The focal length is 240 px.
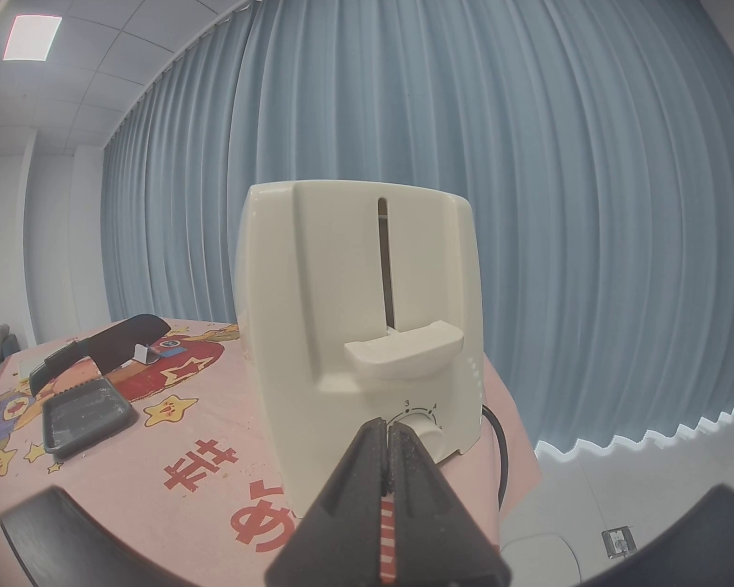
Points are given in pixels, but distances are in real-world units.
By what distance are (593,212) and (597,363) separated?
566 mm

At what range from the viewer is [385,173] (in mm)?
814

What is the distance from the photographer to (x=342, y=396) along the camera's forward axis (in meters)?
0.094

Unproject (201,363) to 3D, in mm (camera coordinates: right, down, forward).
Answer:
(-245, 101, 312)

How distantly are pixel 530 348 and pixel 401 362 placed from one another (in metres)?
0.936

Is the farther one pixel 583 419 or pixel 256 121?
pixel 256 121

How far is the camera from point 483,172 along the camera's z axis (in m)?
0.739

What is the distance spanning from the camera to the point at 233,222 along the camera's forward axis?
3.489 ft

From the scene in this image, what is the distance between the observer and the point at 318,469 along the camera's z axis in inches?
3.69

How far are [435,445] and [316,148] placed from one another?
3.373 feet

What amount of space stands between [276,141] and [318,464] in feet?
3.908

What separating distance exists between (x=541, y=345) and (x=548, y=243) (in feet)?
1.255

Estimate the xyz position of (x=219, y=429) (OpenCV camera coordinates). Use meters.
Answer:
(-0.127, 0.113, 0.171)

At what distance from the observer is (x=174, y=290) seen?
1.434 metres

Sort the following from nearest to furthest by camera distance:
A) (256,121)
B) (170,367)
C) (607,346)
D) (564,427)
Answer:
(170,367), (607,346), (564,427), (256,121)

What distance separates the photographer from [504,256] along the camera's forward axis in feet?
2.496

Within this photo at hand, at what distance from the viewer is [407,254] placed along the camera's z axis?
10.8 cm

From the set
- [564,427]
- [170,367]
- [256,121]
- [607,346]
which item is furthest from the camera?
[256,121]

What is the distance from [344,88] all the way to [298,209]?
3.472ft

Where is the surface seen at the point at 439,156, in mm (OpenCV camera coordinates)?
(244, -481, 753)

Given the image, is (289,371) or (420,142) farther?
(420,142)

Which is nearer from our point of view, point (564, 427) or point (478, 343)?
point (478, 343)

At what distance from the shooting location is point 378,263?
103mm
